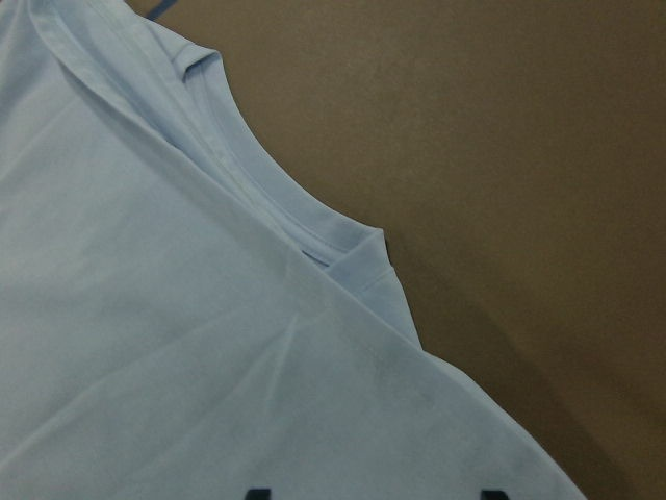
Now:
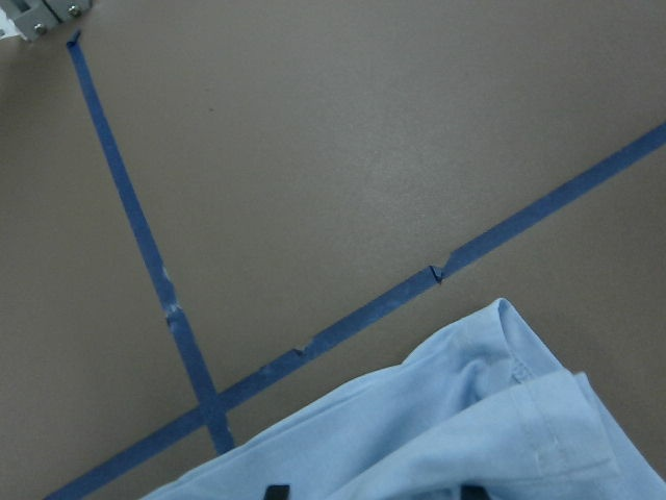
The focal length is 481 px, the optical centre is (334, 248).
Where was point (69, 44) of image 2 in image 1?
out of view
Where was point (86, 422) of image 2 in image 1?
out of view
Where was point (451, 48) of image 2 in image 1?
out of view
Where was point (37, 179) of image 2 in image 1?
out of view
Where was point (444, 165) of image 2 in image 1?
out of view
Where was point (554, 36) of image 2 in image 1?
out of view
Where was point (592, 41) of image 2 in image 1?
out of view
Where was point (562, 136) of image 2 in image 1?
out of view
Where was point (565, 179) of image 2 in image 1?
out of view
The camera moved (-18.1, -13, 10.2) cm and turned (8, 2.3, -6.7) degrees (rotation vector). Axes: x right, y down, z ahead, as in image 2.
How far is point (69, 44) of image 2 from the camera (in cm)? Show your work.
In image 1: out of view, so can't triangulate
Depth ≈ 40.2 cm
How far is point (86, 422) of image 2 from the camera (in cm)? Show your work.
In image 1: out of view, so can't triangulate
Depth ≈ 23.9 cm
